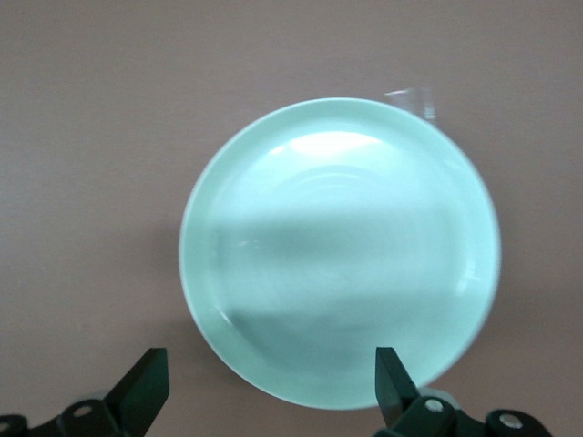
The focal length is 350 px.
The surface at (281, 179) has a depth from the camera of 216 millimetres.
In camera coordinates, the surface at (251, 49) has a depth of 214 millimetres.
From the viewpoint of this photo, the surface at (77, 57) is 218 millimetres away.
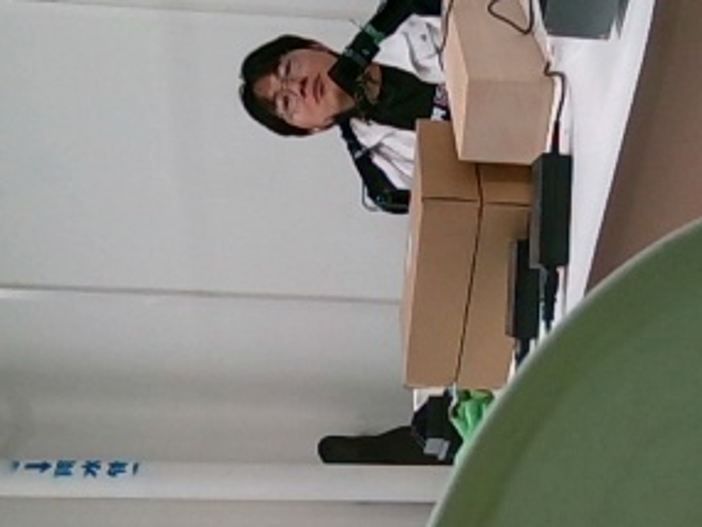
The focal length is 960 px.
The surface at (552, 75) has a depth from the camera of 985 millimetres.
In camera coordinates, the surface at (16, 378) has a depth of 3071 millimetres.
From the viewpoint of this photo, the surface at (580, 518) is 166 millimetres away.
